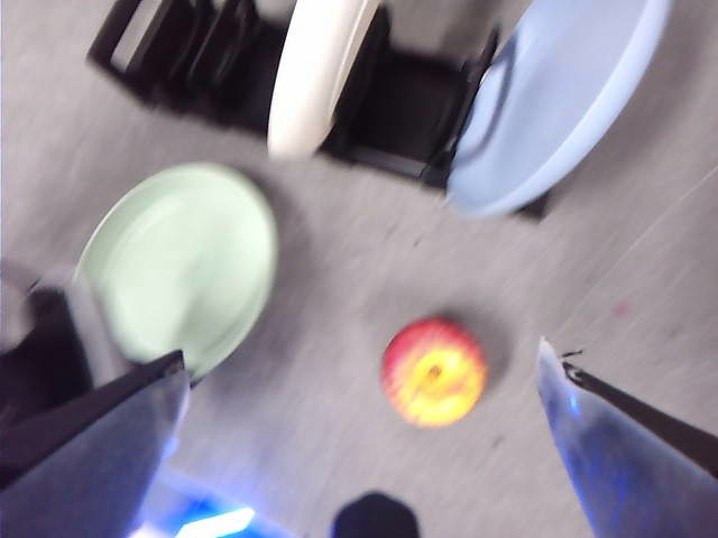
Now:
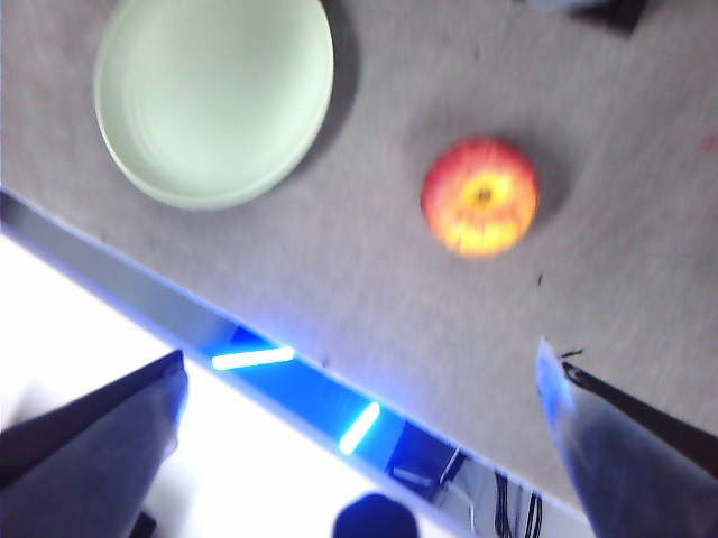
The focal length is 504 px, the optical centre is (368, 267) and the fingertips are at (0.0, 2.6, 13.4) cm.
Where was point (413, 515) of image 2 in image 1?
out of view
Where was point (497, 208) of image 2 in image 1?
[449, 381]
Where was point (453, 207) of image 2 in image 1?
[411, 383]
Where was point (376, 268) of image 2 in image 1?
[346, 437]
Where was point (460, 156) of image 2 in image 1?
[412, 337]
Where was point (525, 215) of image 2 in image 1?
[475, 386]
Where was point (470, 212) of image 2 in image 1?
[426, 387]
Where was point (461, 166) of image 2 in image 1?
[414, 346]
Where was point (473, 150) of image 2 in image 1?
[423, 332]
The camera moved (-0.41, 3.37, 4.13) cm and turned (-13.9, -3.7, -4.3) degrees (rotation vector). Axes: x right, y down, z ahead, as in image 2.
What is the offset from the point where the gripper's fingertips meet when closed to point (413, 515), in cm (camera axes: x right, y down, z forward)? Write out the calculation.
Same point in image 1: out of view, so can't triangulate
Depth ≈ 34.8 cm
Right of the camera = (x - centre x) · depth / focal length = (413 - 368) · 34.8 / 504 = 3.1 cm
Down from the camera = (y - centre y) · depth / focal length = (515 - 267) · 34.8 / 504 = 17.1 cm
From the fingertips = (right, down, depth) - fingertips = (3.1, 17.1, 34.8) - (0.0, 2.6, 13.4) = (3.1, 14.5, 21.4) cm
Would closing now pinch that exact spot? no
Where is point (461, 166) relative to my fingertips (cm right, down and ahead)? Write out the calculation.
Same point in image 1: (414, 346)
Lens distortion: small
Without the rotation = (414, 346) rotated by (13.9, 3.7, 4.3) degrees = (445, 228)
Shift in y = 228 - 166 = 62 px
Pixels from centre = 228 - 267 = -39 px
Depth = (focal length · move down - pixels from centre · move ahead) / shift = (504 · 3.37 - (-39) · 4.13) / 62 = (1698.48 - (-161.07)) / 62 = 1859.55 / 62 = 30.0 cm
Right of the camera = (x - centre x) · depth / focal length = (461 - 368) · 30.0 / 504 = 5.5 cm
Down from the camera = (y - centre y) · depth / focal length = (166 - 267) · 30.0 / 504 = -6.0 cm
From the fingertips = (right, down, depth) - fingertips = (5.5, -6.0, 30.0) - (0.0, 2.6, 13.4) = (5.5, -8.6, 16.6) cm
Would closing now pinch that exact spot? no
